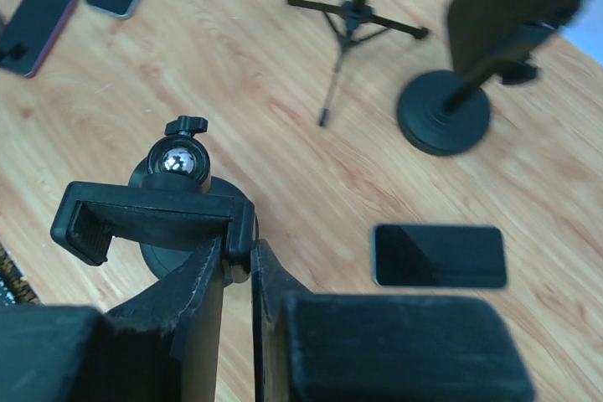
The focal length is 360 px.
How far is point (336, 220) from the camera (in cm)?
41.6
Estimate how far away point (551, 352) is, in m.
0.37
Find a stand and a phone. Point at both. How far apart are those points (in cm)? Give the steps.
Stand: pixel (365, 16), depth ≈ 39.6 cm
Phone: pixel (426, 255), depth ≈ 39.5 cm
Offset in the image plane ≈ 27.4 cm
Depth offset = 39.6 - 39.5 = 0.1 cm
Total distance = √(offset in the image plane² + depth offset²) = √(27.4² + 0.1²) = 27.4 cm
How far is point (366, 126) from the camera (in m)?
0.44
